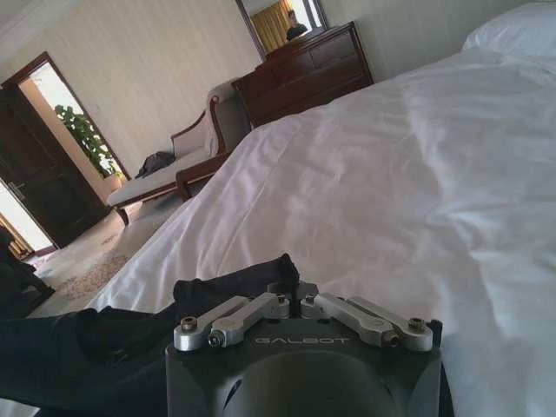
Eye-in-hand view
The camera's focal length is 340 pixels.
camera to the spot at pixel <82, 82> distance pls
Around 402.0 cm.

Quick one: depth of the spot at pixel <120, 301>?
The camera is 67.7 cm from the spot at pixel <120, 301>.

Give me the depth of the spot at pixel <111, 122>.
419.1 cm or so.

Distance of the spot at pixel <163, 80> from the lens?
About 376.3 cm from the camera.

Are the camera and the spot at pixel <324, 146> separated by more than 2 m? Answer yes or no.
no

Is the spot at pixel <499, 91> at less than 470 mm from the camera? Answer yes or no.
no

